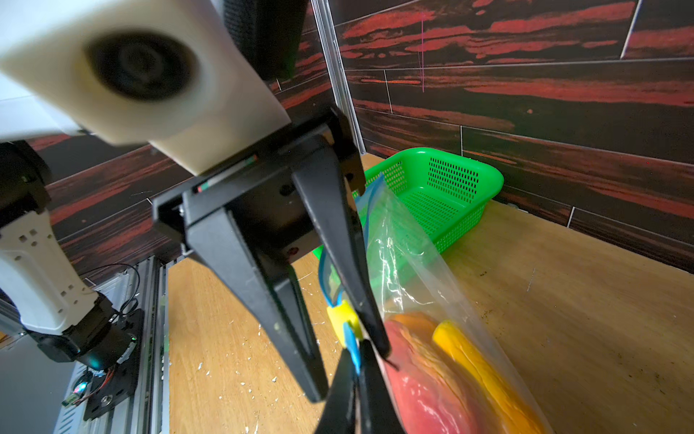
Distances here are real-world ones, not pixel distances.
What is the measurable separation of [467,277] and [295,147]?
40.6cm

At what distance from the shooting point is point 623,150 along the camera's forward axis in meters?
0.336

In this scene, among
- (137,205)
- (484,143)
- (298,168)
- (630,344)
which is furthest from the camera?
(137,205)

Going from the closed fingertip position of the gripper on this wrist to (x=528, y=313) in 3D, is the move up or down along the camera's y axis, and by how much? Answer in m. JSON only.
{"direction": "down", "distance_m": 0.083}

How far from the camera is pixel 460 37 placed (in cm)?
43.7

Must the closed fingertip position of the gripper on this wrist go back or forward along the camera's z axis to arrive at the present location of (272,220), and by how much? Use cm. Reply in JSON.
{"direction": "forward", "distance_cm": 2.4}

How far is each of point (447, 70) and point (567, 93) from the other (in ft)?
0.693

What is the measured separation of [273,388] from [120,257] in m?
0.634

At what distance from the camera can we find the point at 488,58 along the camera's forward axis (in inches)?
16.42

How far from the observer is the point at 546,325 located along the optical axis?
1.109 feet

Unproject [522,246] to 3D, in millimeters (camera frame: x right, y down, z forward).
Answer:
(310, 53, 439)

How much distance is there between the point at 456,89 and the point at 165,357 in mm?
750

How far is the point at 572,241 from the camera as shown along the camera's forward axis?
42.0 centimetres

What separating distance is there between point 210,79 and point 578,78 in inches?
18.45

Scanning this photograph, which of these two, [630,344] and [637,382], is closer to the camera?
[637,382]

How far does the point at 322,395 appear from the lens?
85 mm

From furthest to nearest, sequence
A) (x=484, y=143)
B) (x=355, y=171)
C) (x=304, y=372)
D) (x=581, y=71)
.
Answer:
(x=484, y=143) > (x=581, y=71) > (x=355, y=171) > (x=304, y=372)

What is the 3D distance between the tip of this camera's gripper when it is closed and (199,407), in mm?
428

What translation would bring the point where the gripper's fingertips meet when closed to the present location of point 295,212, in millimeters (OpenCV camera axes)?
(-29, -52, 29)

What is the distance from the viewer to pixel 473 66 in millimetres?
443

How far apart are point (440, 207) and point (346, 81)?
0.517 metres

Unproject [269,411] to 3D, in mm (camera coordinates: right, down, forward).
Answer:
(-117, 261, 345)

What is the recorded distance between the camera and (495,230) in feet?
1.584

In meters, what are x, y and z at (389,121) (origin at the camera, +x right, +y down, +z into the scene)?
(0.115, -0.261, 0.724)

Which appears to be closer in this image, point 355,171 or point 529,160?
point 355,171

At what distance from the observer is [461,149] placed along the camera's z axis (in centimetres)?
56.1
